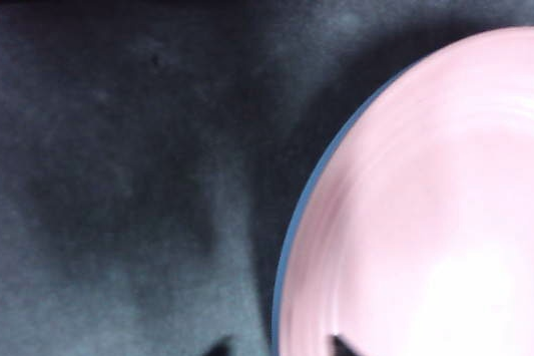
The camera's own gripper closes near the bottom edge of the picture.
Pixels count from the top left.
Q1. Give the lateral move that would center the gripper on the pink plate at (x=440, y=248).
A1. The lateral offset of the pink plate at (x=440, y=248) from the gripper fingertips is 6.1 centimeters right.

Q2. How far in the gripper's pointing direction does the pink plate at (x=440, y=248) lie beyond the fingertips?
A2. The along-axis distance from the fingertips to the pink plate at (x=440, y=248) works out to 6.3 centimeters.

